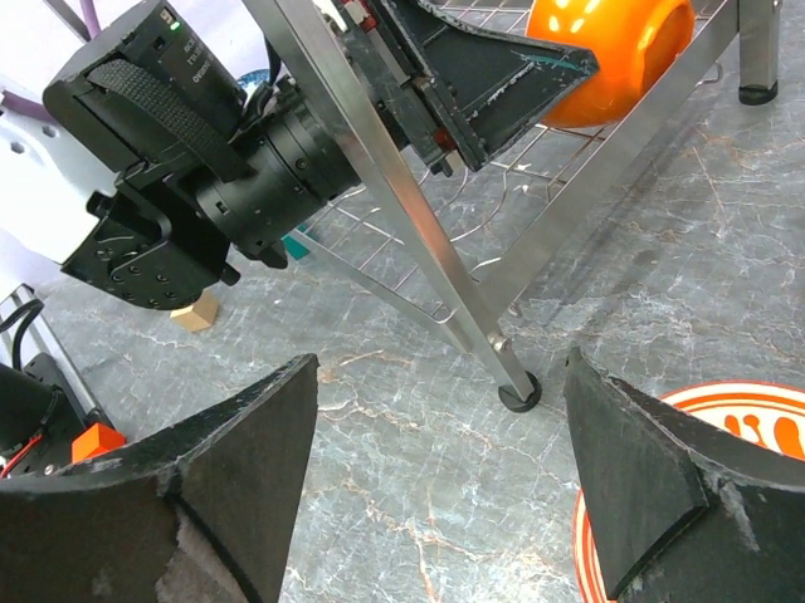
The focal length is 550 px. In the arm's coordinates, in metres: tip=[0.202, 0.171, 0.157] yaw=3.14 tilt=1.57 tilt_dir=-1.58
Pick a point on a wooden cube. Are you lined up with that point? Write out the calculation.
Wooden cube: at (203, 317)
Going straight down, the gripper lands at: (572, 521)
Offset right in the picture ~ -0.287 m
Offset up in the picture ~ 0.205 m
Picture right, in the arm's axes = (cos(yaw), sin(yaw)) = (cos(3.14), sin(3.14)) = (-1.000, 0.002)
Picture up, in the arm's axes = (-sin(yaw), cos(yaw)) = (-0.002, -1.000)
Move = offset right * picture right + offset up * picture up = -0.287 * (-1.000, 0.002) + 0.205 * (-0.002, -1.000) = (0.287, -0.206) m
New position = tip + move = (0.202, 0.171) + (0.287, -0.206) = (0.489, -0.035) m
Length of the move = sqrt(0.287**2 + (-0.206)**2) = 0.353 m
Lined up (within 0.02 m)? 0.353 >= 0.02, so no
